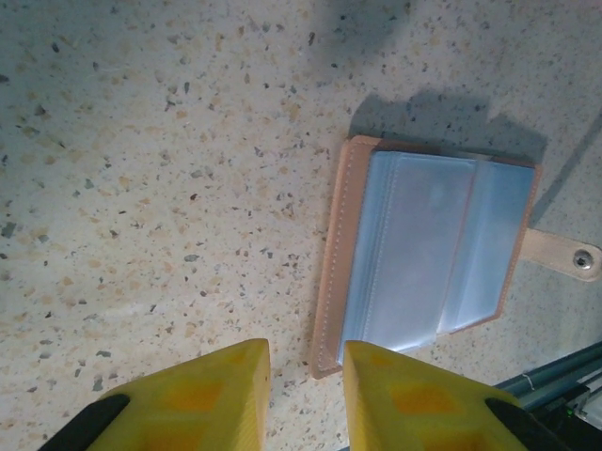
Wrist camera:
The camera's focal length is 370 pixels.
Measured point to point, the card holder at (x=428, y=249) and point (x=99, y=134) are 0.138 m apart.
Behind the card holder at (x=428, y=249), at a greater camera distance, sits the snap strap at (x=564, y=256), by 0.050 m.
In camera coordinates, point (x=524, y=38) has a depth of 0.188 m.
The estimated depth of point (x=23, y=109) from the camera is 0.085 m.
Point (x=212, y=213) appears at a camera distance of 0.118 m.
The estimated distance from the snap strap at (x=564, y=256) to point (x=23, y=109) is 0.264 m.
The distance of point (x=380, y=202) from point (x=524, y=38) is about 0.130 m.
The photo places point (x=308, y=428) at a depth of 0.175 m.
